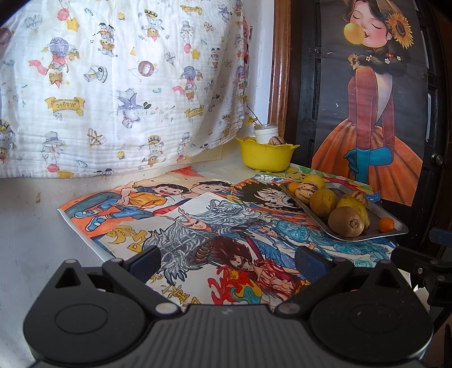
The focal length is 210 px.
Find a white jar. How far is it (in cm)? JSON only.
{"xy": [265, 132], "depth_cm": 65.7}
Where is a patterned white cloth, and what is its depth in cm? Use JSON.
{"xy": [113, 84], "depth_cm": 29.2}
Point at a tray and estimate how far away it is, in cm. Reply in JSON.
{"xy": [374, 213], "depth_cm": 39.1}
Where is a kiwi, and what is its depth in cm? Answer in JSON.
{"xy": [346, 222], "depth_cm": 27.2}
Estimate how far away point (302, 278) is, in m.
0.211
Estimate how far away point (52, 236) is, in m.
0.249
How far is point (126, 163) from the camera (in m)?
0.369
